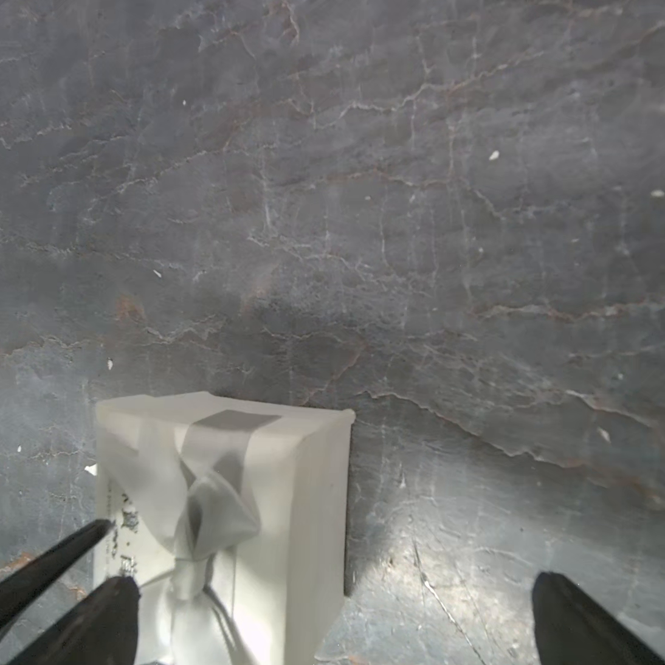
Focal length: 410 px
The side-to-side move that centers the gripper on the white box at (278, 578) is 17 mm to the left.
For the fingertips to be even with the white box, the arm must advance 10 mm.
